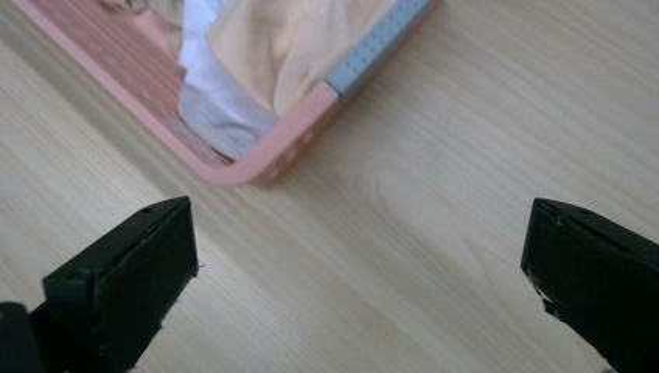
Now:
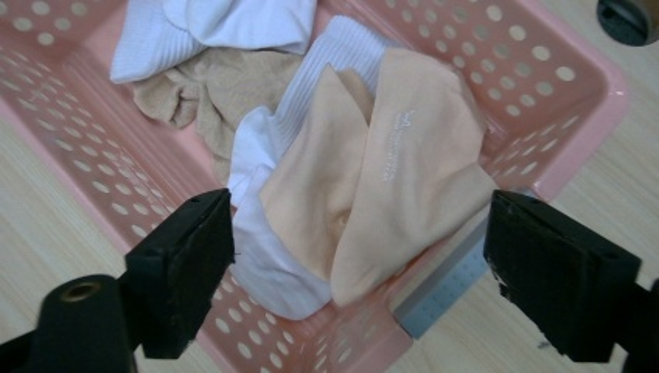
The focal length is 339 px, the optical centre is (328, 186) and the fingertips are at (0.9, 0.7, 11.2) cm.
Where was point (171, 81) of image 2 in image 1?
out of view
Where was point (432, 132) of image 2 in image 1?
out of view
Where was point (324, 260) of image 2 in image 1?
[270, 93]
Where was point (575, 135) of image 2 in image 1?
out of view
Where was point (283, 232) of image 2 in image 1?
[228, 58]
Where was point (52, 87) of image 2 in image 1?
out of view
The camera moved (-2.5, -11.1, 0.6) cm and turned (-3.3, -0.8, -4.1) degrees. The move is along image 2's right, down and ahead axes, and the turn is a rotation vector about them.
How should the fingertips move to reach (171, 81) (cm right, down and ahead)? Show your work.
Match in image 1: out of view, so can't triangulate
Depth by eye ≈ 22.8 cm
Right of the camera = (x - centre x) × depth / focal length = (171 - 328) × 22.8 / 339 = -10.6 cm
Down from the camera = (y - centre y) × depth / focal length = (81 - 186) × 22.8 / 339 = -7.1 cm
From the fingertips = (right, down, depth) - fingertips = (-10.6, -7.1, 22.8) - (0.9, 0.7, 11.2) = (-11.5, -7.8, 11.6) cm
If I closed now, would that point be between the fingertips? no
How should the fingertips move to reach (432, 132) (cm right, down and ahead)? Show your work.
Match in image 1: out of view, so can't triangulate
Depth by eye ≈ 18.6 cm
Right of the camera = (x - centre x) × depth / focal length = (432 - 328) × 18.6 / 339 = 5.7 cm
Down from the camera = (y - centre y) × depth / focal length = (132 - 186) × 18.6 / 339 = -3.0 cm
From the fingertips = (right, down, depth) - fingertips = (5.7, -3.0, 18.6) - (0.9, 0.7, 11.2) = (4.8, -3.7, 7.4) cm
If I closed now, would that point be between the fingertips? no
